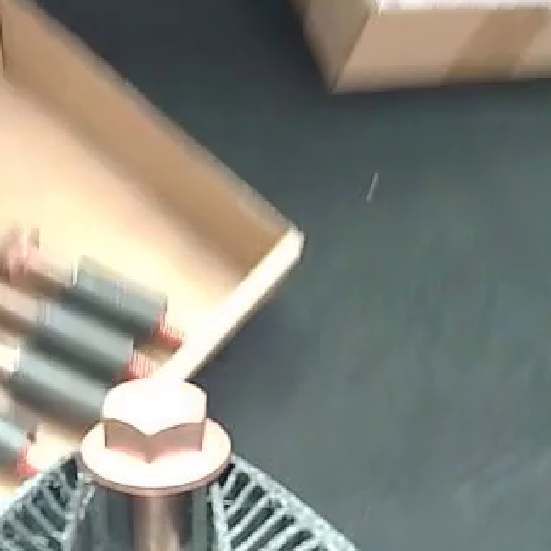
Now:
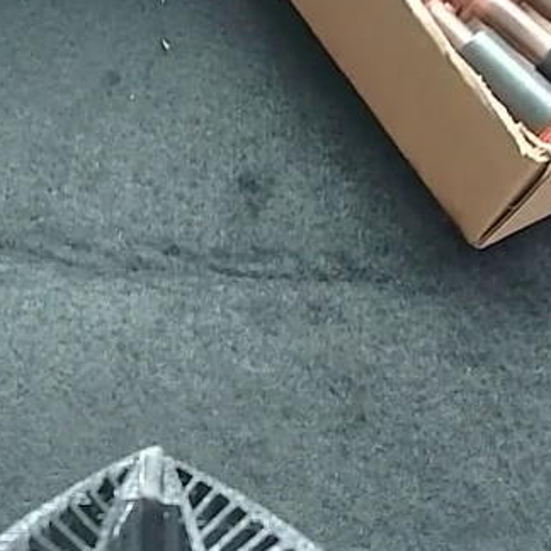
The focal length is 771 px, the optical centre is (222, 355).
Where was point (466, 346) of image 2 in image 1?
out of view
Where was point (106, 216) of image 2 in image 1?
out of view
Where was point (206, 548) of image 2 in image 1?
on the gripper
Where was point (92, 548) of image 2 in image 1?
on the gripper
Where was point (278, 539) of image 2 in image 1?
on the gripper
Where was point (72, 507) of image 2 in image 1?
on the gripper
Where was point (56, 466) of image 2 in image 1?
out of view
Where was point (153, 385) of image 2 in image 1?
out of view
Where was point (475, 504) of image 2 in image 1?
out of view
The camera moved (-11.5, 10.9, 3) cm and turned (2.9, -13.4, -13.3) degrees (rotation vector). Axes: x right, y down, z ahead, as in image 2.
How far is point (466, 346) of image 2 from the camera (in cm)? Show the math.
In image 1: out of view, so can't triangulate
Depth by eye ≈ 20.1 cm
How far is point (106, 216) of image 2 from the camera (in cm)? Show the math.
In image 1: out of view, so can't triangulate
Depth by eye ≈ 19.9 cm
